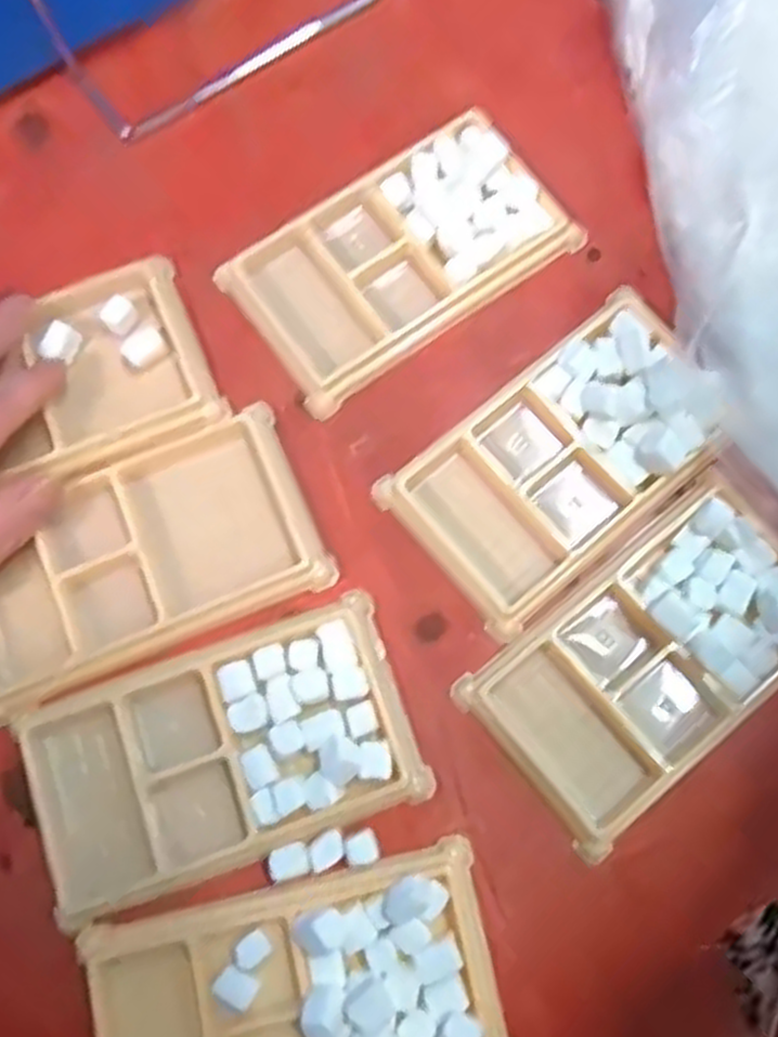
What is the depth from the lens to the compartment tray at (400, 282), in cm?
35.6
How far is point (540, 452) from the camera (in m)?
0.325
